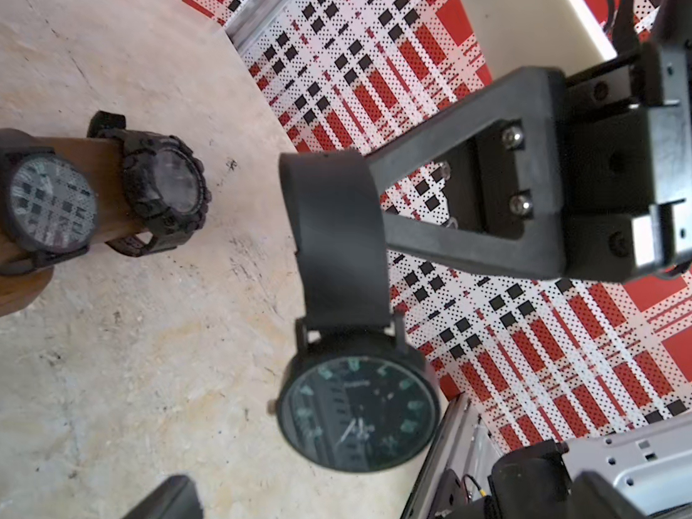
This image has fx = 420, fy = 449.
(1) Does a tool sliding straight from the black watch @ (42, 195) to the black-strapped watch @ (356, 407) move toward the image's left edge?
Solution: no
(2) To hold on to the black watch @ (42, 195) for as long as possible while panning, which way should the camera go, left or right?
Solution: left
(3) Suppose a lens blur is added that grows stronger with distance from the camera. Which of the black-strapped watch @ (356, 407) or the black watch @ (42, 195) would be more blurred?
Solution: the black watch
